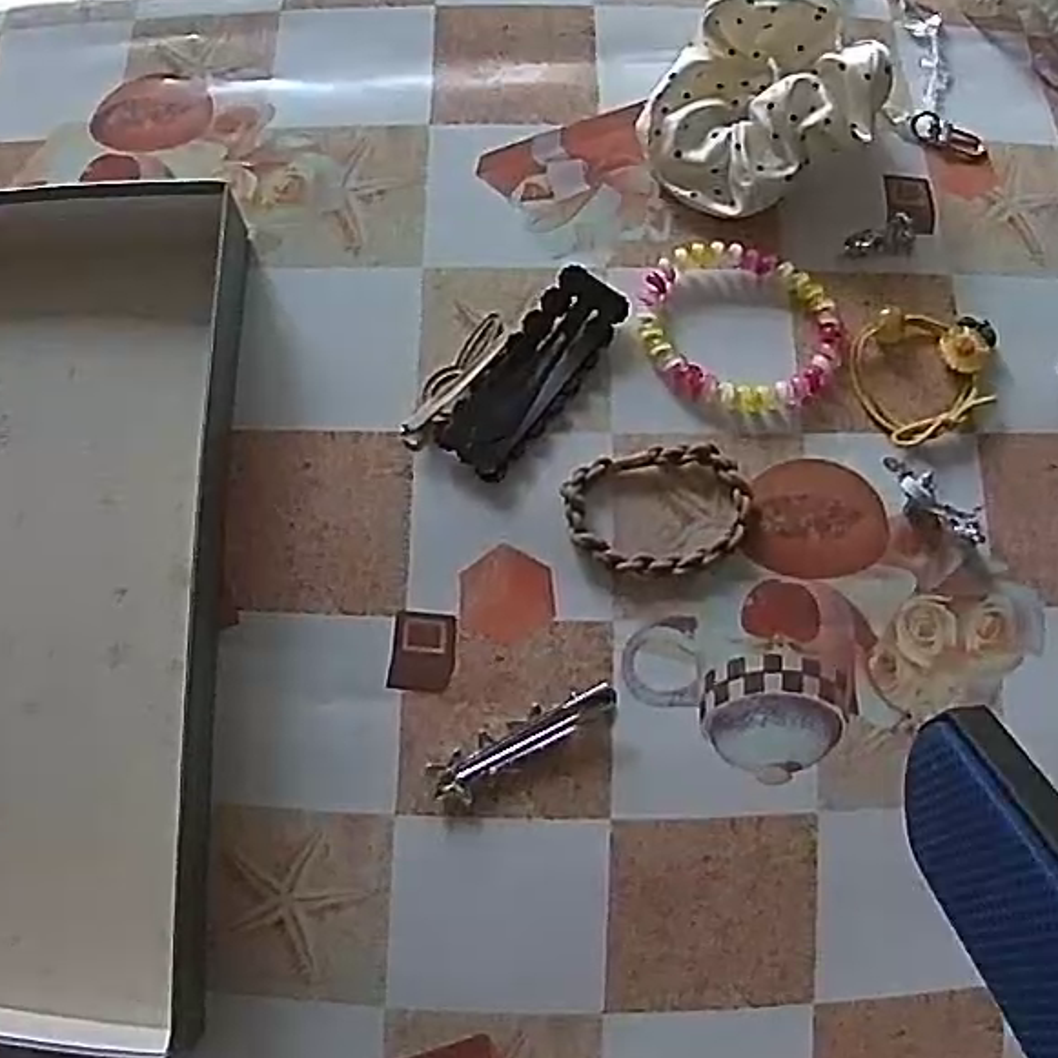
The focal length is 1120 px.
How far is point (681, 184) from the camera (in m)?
0.40
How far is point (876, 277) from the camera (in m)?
0.39
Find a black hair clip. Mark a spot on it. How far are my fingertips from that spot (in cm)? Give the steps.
Where the fingertips would meet: pixel (427, 679), depth ≈ 13.1 cm
Black hair clip: pixel (532, 370), depth ≈ 37.9 cm
Forward = object depth − fingertip depth = 37.9 − 13.1 = 24.8 cm
Right of the fingertips ≈ 3.5 cm
Down from the fingertips ≈ -4.0 cm
Distance = √(forward² + right² + down²) = √(24.8² + 3.5² + (-4.0)²) = 25.4 cm
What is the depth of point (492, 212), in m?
0.41
